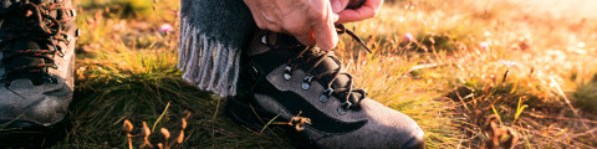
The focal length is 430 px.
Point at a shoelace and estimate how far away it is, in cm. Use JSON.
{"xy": [327, 73], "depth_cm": 62.9}
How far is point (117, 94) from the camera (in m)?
0.752
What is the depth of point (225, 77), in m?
0.640
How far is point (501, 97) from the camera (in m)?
0.879
